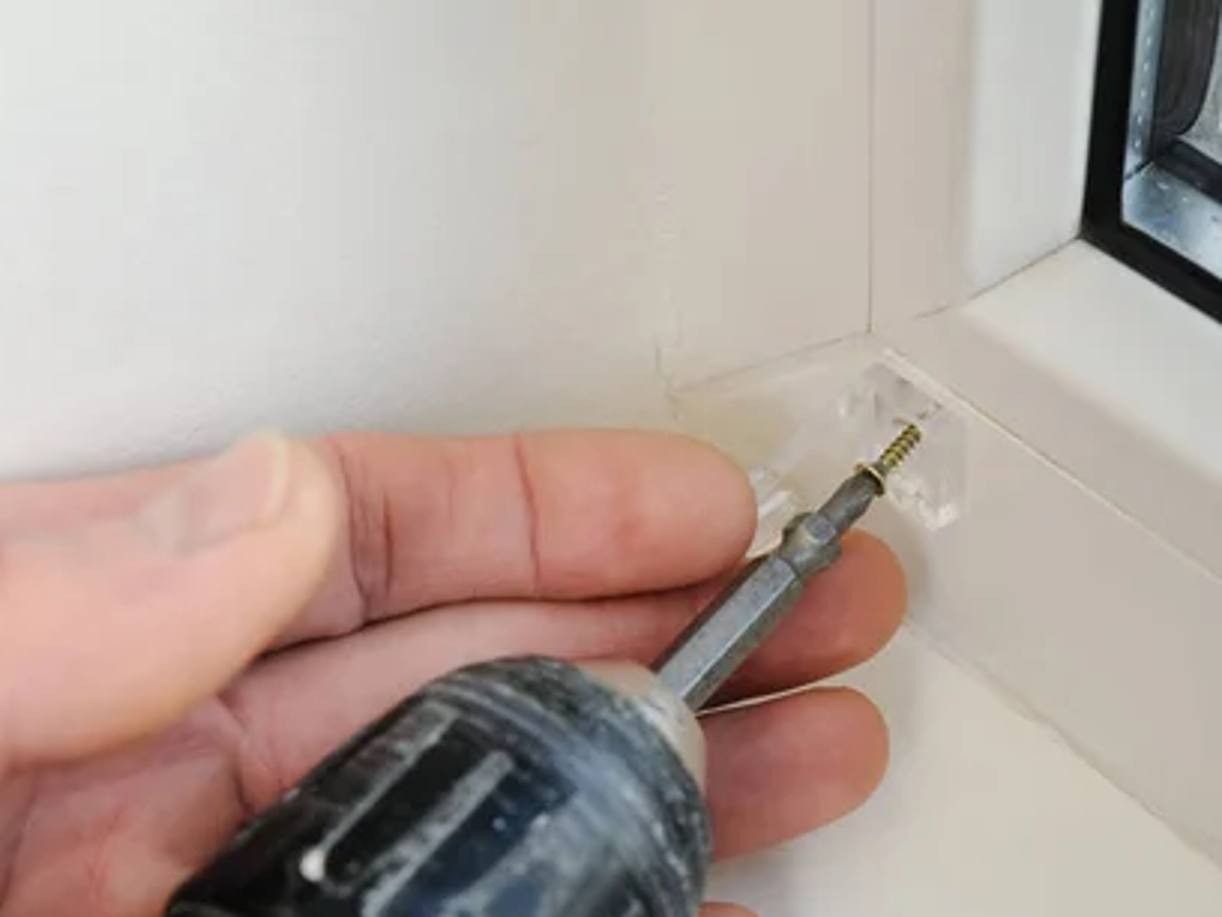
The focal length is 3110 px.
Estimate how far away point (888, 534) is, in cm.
38.6
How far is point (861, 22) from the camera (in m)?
0.338
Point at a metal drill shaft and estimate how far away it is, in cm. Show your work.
Location: (774, 582)
Opposite edges: (675, 690), (917, 430)
Size in pixels = sqrt((917 - 675)^2 + (690 - 430)^2) = 355 px
Actual size ≈ 3.9 cm
Depth = focal length * actual size / size in pixels = 3110 * 3.9 / 355 = 34.2 cm
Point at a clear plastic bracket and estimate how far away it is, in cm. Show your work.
Location: (864, 445)
Opposite edges: (753, 483), (962, 433)
Size in pixels = sqrt((962 - 753)^2 + (483 - 433)^2) = 215 px
Actual size ≈ 2.6 cm
Depth = focal length * actual size / size in pixels = 3110 * 2.6 / 215 = 37.6 cm
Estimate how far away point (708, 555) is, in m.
0.371
